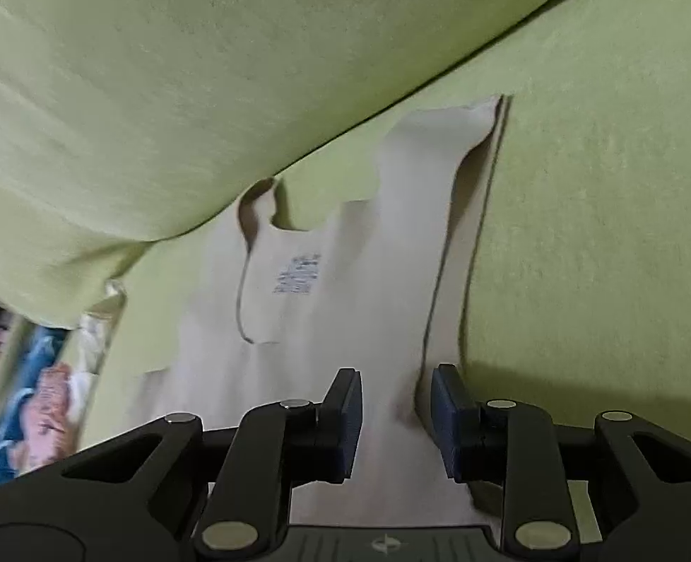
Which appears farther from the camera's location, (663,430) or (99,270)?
(99,270)

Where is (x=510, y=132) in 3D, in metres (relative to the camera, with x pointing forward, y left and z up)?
(0.200, -0.066, 0.060)

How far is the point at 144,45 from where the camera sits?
10.30 inches

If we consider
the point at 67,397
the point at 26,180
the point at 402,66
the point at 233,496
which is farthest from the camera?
the point at 67,397

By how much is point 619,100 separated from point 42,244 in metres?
0.736

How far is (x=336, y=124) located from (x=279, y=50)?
6.5cm

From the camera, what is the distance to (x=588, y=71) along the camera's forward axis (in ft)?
0.585

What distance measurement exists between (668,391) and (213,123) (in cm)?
29.4

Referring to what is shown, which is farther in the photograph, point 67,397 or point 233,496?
point 67,397

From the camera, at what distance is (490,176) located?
195 millimetres

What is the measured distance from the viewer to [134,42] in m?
0.260

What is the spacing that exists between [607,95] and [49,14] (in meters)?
0.298

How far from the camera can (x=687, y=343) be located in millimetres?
113

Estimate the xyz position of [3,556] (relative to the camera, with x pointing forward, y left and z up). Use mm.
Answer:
(48, 42, -34)

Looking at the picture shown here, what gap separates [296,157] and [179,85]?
9.4cm

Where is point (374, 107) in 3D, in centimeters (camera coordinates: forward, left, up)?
(28.8, -1.6, 9.8)

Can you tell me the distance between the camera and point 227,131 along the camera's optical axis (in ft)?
1.063

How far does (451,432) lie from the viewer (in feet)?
0.325

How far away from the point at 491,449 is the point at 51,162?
44.4 centimetres

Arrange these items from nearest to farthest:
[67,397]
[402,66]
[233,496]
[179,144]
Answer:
[233,496], [402,66], [179,144], [67,397]

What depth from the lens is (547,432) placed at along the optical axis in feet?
0.277

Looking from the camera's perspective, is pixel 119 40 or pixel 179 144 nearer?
pixel 119 40

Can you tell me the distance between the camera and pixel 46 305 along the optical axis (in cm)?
86.6
